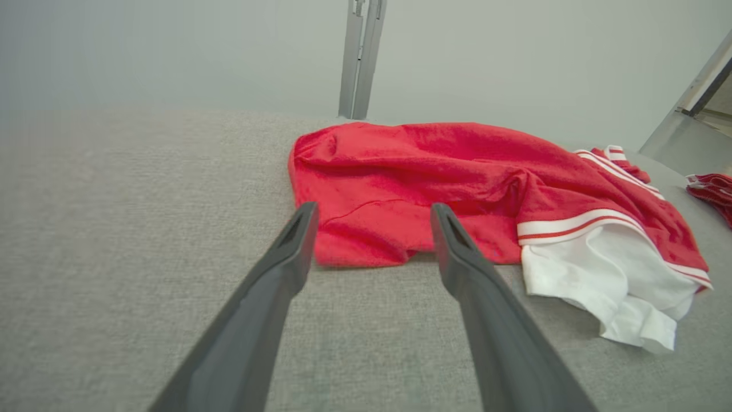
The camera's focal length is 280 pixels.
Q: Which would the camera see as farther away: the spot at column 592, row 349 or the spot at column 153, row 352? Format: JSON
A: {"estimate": "spot at column 592, row 349"}
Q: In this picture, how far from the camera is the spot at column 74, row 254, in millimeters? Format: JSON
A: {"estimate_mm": 173}
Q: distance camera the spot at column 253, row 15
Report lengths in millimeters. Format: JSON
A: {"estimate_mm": 541}
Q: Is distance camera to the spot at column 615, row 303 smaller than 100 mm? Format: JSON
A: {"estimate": false}
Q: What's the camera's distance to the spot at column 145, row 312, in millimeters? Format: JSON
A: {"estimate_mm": 154}
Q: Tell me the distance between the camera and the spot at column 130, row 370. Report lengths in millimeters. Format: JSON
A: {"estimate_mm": 134}
